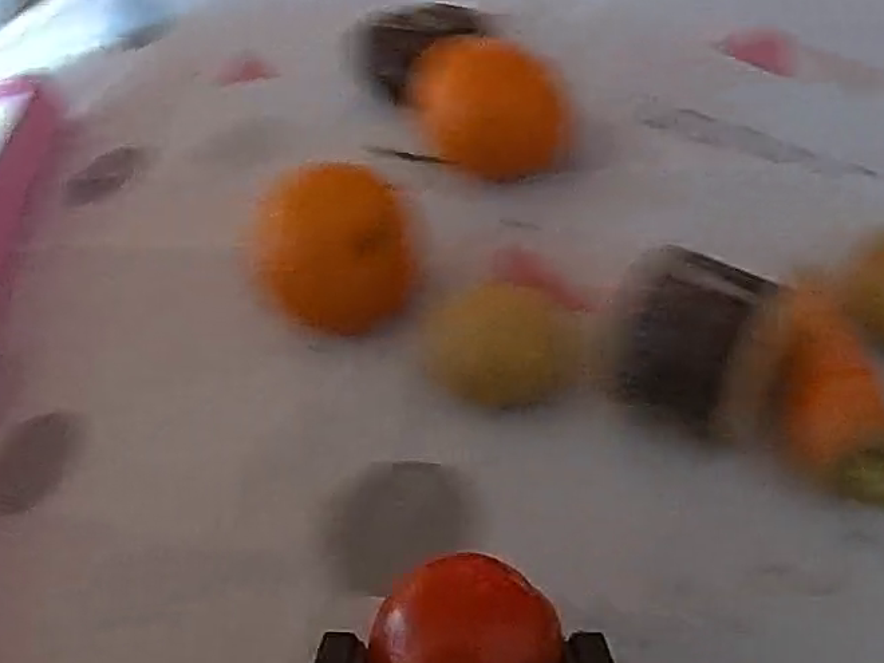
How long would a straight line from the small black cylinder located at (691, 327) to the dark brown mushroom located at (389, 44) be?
149 mm
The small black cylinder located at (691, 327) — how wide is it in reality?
27 mm
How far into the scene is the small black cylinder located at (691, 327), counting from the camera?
138 mm
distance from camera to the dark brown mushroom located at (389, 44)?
230 mm
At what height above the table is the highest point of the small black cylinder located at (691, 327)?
27 mm
